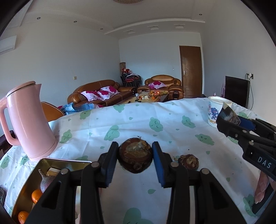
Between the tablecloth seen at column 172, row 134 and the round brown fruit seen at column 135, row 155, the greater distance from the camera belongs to the tablecloth.
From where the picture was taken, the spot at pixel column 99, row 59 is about 309.5 centimeters away.
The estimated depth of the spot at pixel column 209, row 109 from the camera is 31.0 centimeters.
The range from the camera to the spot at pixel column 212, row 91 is 267.8 centimeters.
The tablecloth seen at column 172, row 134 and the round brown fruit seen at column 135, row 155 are 22.3 centimeters apart.
